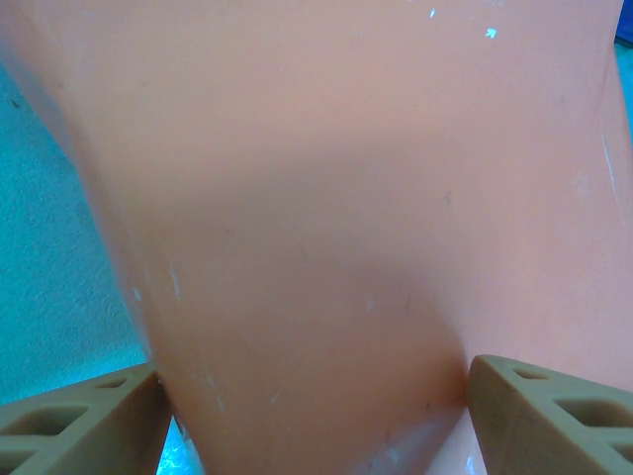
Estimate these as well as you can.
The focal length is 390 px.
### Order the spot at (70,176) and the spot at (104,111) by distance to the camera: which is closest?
spot at (104,111)

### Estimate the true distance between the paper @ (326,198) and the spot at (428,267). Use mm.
32

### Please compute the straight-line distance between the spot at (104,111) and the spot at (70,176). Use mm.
35

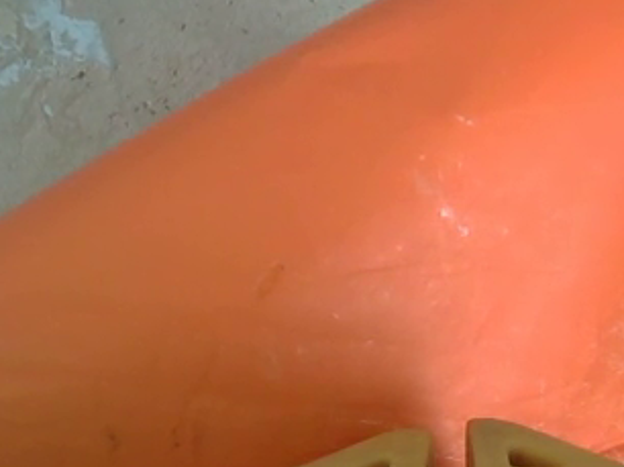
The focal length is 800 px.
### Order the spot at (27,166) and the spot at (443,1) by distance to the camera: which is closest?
spot at (443,1)

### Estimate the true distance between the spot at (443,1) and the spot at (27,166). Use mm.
157

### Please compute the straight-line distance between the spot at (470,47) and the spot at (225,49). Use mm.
158

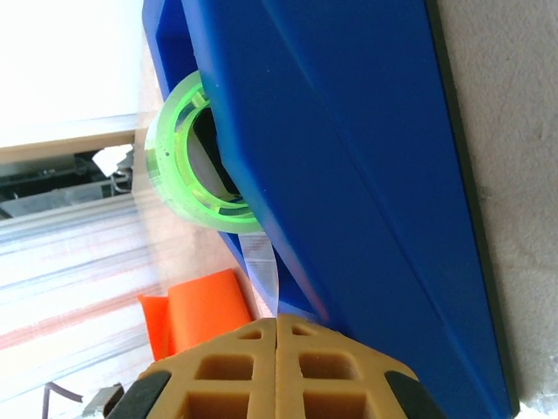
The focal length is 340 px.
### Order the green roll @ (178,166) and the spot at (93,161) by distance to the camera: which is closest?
green roll @ (178,166)

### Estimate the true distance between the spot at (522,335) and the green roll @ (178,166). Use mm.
104

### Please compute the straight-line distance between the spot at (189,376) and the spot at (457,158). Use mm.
83

